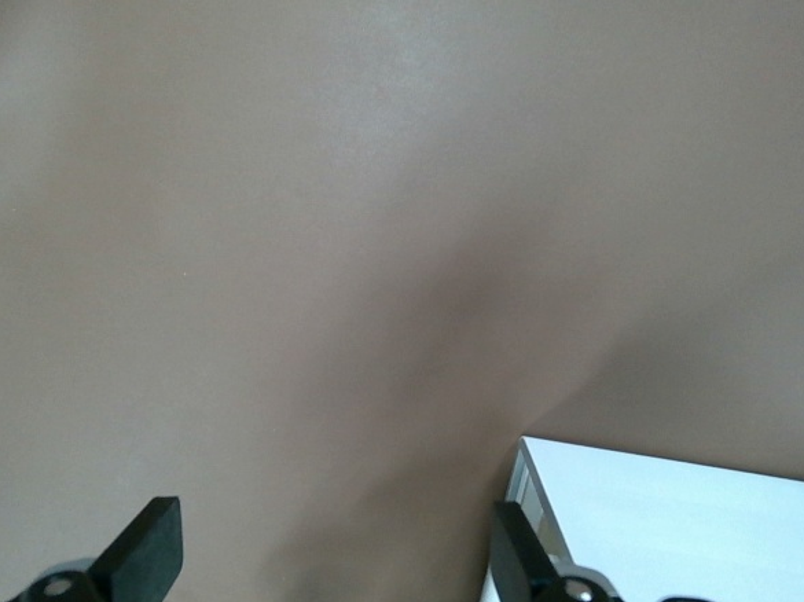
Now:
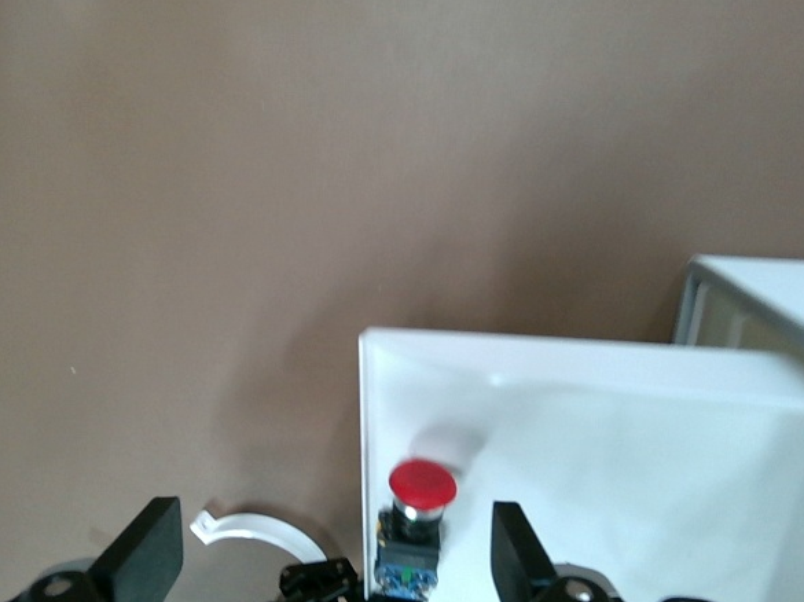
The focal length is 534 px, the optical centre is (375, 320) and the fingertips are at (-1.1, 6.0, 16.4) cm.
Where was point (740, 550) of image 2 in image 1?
out of view
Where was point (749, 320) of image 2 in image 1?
[543, 516]
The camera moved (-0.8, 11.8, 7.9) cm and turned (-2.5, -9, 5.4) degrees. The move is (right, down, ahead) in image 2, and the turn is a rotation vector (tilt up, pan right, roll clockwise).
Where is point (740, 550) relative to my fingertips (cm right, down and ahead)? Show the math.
Same point in image 1: out of view, so can't triangulate
Estimated depth ≈ 28.8 cm
Right of the camera ≈ 19.9 cm
Down from the camera ≈ 12.6 cm
Offset = (right, down, depth) - fingertips = (19.9, 12.6, 28.8) - (-1.1, 6.0, 16.4) = (21.0, 6.6, 12.4) cm
If I closed now, would that point be between the fingertips? no
